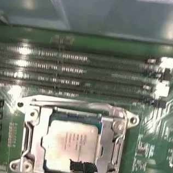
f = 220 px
Prompt: Any idea how far the cpu at (69, 143) is from the spot at (68, 45) in centimetres?
Response: 7.9 centimetres

Prompt: So how far away from us is the spot at (70, 32) in this picture in centimetres?
Response: 16.9 centimetres

Prompt: What distance is the cpu at (69, 143) from the camera at in centimetres?
Response: 17.7 centimetres

Prompt: How far from the camera would you say the spot at (68, 45) is in centimetres?
Response: 17.3 centimetres

Prompt: Say the depth of the spot at (35, 4). (in centimetres)
Response: 10.6 centimetres

Prompt: The spot at (43, 129) is how far from the camera in centimetres?
Response: 17.6 centimetres

Prompt: Compute the depth of the spot at (42, 106) in camera coordinates. (in centimetres)
Response: 17.5 centimetres

Prompt: the spot at (145, 42) further than 24 centimetres from cam
True or false?
Response: False

